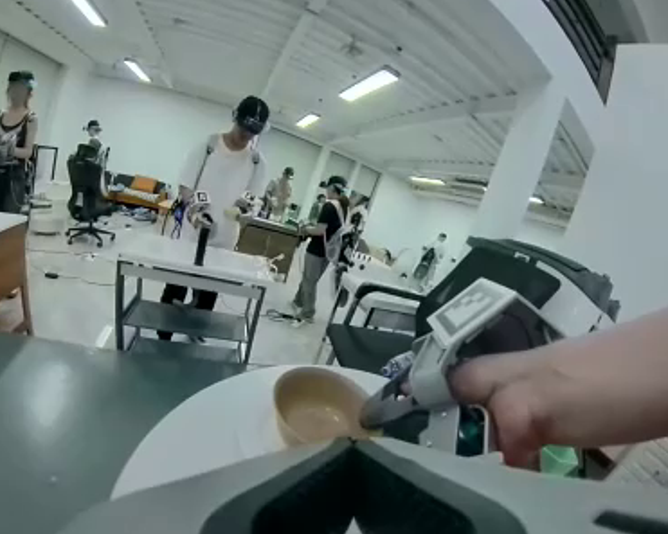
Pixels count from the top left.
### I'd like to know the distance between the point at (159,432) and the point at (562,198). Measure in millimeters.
Approximately 5576 millimeters.

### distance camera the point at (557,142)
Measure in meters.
I'd say 2.587 meters.

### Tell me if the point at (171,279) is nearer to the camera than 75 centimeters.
Nope

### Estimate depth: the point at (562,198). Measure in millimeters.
Maybe 3779 millimeters.

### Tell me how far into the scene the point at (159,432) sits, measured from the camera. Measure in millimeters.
208 millimeters, roughly.

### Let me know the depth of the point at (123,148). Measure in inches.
Depth: 185.6 inches.

